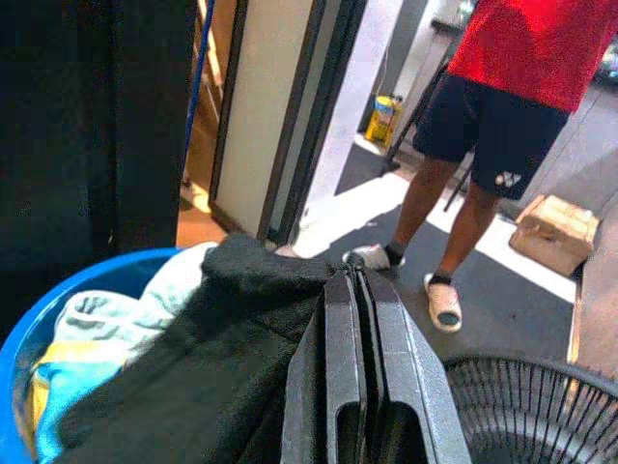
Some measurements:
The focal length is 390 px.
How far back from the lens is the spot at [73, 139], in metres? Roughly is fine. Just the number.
0.37
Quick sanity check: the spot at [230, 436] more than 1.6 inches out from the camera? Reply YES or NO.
YES
